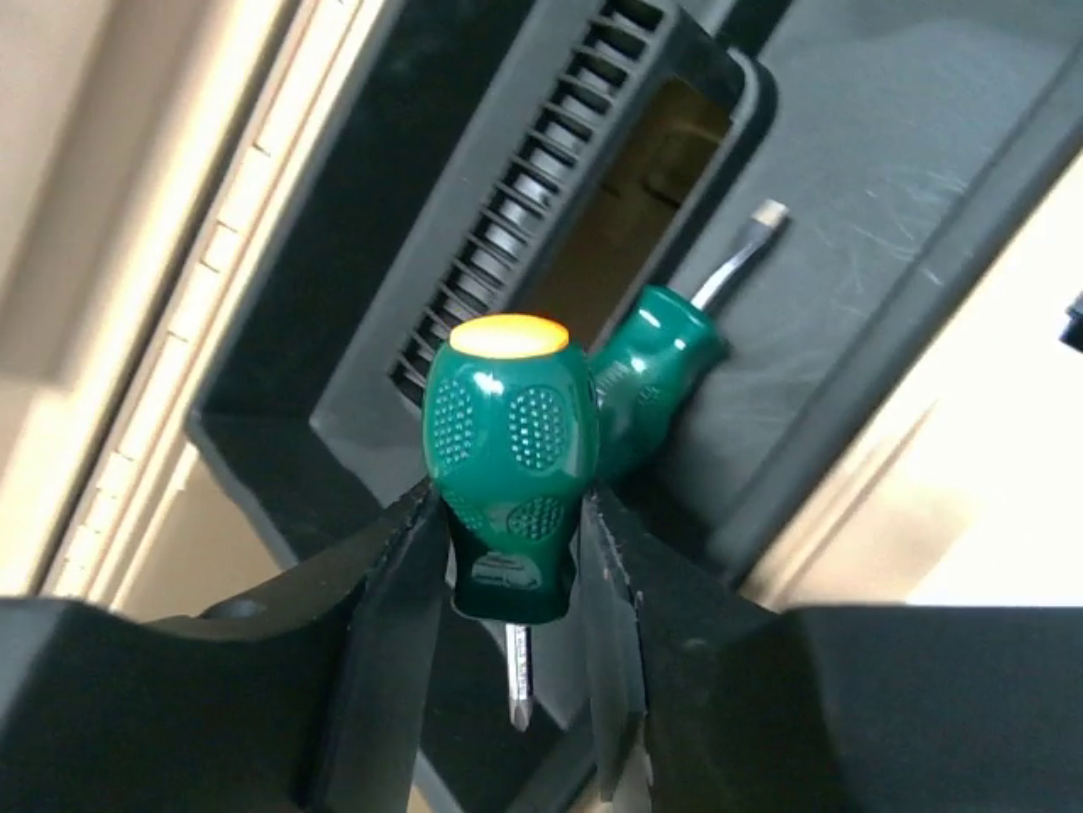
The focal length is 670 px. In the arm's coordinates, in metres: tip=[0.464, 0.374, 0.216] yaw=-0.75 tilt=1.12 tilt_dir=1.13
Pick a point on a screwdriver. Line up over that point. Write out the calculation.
Screwdriver: at (510, 410)
Spot straight below the gripper: (553, 493)
Error right in the picture ≈ 0.018 m, after correcting for the viewing angle (in raw pixels, the point is left of the landing spot)
Error up in the picture ≈ 0.013 m
Picture right, in the arm's axes = (cos(yaw), sin(yaw)) = (cos(-0.75), sin(-0.75)) = (0.732, -0.682)
Picture up, in the arm's axes = (-sin(yaw), cos(yaw)) = (0.682, 0.732)
Move = error right × picture right + error up × picture up = 0.018 × (0.732, -0.682) + 0.013 × (0.682, 0.732) = (0.022, -0.003) m
New position = tip + move = (0.464, 0.374) + (0.022, -0.003) = (0.486, 0.371) m
Length of the move = √(0.022² + (-0.003)²) = 0.022 m
Lined up already (within 0.02 m)? 0.022 ≥ 0.02, so no
